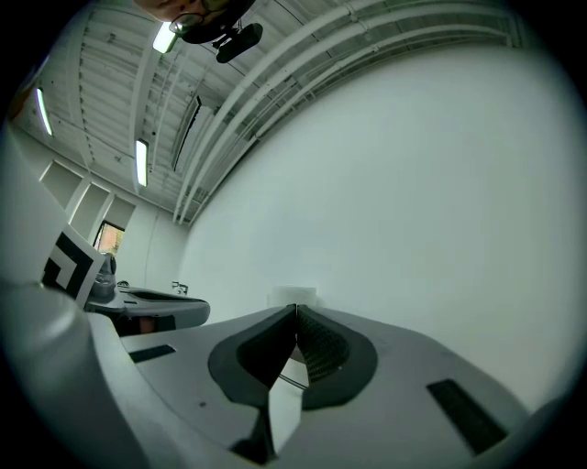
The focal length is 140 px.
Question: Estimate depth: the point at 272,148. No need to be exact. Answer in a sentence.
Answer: The distance from the camera to the point at 272,148 is 985 mm.

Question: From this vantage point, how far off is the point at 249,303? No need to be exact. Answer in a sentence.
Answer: From the viewpoint of this photo, the point at 249,303 is 476 mm away.

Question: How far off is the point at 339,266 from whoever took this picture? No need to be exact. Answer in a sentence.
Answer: The image puts the point at 339,266 at a depth of 309 mm.

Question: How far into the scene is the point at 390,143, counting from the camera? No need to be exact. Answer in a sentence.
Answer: Judging by eye, the point at 390,143 is 322 mm from the camera.

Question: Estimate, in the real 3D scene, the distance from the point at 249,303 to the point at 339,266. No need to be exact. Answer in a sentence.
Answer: Taking depth into account, the point at 249,303 and the point at 339,266 are 373 mm apart.

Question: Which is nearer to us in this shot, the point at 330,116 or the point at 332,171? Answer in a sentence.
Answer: The point at 330,116 and the point at 332,171 differ in depth, and the closer of them is the point at 332,171.

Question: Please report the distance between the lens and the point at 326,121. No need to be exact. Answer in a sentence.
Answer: Judging by eye, the point at 326,121 is 625 mm from the camera.

